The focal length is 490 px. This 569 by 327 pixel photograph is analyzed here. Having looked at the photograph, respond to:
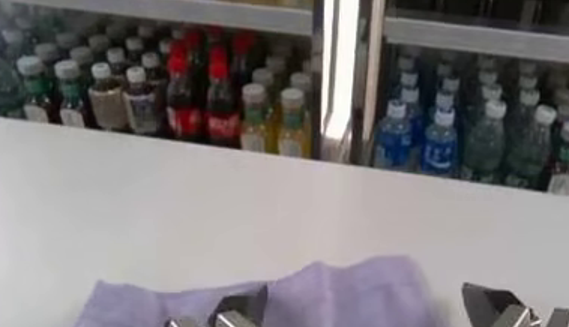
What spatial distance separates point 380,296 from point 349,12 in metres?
0.524

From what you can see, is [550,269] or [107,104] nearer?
[550,269]

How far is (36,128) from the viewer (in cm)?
33.8

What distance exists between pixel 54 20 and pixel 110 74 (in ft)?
0.944

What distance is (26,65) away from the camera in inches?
39.23

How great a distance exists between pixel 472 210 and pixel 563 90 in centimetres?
75.5

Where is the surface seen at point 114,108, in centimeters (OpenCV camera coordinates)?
(-31.0, -10.0, 97.4)

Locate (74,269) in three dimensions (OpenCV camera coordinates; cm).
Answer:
(-9.3, 4.8, 23.3)

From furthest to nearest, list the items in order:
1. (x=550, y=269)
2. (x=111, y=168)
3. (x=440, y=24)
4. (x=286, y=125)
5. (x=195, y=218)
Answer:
(x=286, y=125)
(x=440, y=24)
(x=111, y=168)
(x=195, y=218)
(x=550, y=269)

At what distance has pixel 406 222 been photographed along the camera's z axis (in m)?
0.252

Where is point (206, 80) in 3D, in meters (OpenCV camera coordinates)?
(-0.141, -0.154, 0.955)

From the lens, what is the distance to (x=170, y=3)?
2.727 feet

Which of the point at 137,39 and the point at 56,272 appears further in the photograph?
the point at 137,39

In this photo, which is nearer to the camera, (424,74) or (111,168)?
(111,168)

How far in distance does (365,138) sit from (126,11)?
44.7 cm

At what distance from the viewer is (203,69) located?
0.950m

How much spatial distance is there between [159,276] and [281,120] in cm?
71.4

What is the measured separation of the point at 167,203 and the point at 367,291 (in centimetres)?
11.7

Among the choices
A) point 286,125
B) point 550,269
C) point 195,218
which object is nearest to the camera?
point 550,269

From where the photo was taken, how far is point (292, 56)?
1020 mm

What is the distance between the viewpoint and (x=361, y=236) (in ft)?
0.801

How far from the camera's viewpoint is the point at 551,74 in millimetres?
925

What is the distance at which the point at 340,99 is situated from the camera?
732 mm
